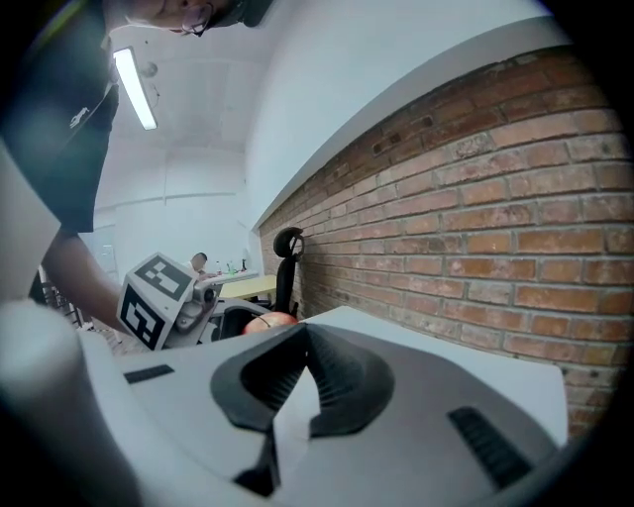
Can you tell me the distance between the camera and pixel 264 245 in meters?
2.101

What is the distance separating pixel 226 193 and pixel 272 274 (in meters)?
1.562

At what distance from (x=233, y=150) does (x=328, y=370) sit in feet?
10.423

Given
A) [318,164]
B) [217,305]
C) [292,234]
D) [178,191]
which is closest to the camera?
[217,305]

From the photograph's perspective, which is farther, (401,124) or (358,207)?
(358,207)

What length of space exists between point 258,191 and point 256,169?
0.288 meters

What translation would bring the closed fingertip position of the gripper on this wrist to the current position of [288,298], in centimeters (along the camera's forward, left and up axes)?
(61.7, 11.3, -17.5)

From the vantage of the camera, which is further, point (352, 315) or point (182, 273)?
point (352, 315)

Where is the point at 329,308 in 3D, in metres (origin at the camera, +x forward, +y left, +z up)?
(0.818, -0.093, -0.316)

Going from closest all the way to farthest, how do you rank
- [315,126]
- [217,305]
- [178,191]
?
[217,305], [315,126], [178,191]

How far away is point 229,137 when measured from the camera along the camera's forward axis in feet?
6.393

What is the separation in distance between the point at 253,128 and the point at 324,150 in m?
1.863

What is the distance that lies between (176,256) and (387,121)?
2687mm

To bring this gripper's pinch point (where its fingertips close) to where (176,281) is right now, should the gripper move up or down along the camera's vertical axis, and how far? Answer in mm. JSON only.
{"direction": "up", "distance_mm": 23}

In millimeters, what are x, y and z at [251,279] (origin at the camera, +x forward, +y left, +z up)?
(1582, 685, -299)

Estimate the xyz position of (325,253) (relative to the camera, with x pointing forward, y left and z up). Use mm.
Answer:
(802, -67, -1)

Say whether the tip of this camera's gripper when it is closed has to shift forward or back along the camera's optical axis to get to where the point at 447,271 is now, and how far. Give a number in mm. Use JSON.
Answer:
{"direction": "forward", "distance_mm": 209}

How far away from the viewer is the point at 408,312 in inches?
16.51

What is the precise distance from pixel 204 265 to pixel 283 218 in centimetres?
154.4

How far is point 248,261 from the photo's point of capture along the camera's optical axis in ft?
7.358

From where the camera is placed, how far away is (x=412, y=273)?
0.405 m

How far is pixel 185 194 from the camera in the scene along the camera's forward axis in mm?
1830

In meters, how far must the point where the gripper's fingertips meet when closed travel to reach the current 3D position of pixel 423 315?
0.455

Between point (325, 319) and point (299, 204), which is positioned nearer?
point (325, 319)

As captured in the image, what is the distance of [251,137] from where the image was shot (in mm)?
1704

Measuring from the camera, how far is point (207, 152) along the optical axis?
1963mm

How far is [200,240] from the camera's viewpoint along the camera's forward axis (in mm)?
1950
